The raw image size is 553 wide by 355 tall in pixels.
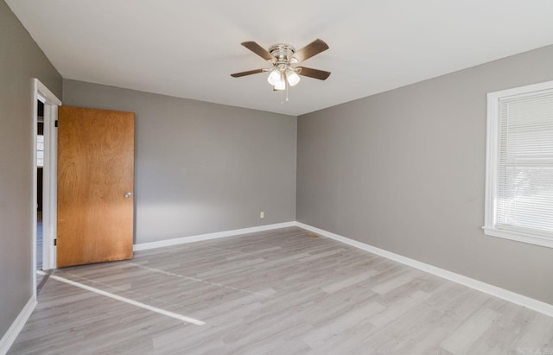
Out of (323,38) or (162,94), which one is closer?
(323,38)

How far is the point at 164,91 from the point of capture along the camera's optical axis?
3.70m

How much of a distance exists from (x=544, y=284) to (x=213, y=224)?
13.9 feet

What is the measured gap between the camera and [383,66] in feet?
8.95

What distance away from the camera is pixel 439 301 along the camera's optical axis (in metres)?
2.41

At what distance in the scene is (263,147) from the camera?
16.2 feet

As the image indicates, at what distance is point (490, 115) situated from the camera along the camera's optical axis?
2.55 meters

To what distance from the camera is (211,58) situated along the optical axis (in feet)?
8.46

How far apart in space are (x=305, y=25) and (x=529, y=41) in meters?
2.05

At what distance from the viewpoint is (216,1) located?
169 centimetres

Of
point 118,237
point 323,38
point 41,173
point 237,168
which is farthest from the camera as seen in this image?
point 41,173

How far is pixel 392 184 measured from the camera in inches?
139

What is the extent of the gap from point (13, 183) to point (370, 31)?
3.13 metres

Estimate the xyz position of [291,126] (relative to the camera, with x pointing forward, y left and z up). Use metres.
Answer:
(5.30, -0.33, 1.12)

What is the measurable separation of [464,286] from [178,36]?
3.95 m

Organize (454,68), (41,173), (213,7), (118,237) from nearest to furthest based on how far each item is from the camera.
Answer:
1. (213,7)
2. (454,68)
3. (118,237)
4. (41,173)

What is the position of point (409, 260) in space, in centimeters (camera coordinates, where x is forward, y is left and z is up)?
(330, -182, -114)

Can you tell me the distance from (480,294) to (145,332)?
3270mm

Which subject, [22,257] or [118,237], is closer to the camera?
[22,257]

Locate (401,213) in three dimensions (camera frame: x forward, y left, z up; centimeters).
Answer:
(341, -177, -52)

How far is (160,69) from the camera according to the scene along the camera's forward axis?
2.88 meters

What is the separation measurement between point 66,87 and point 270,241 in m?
3.78

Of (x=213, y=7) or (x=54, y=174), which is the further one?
(x=54, y=174)
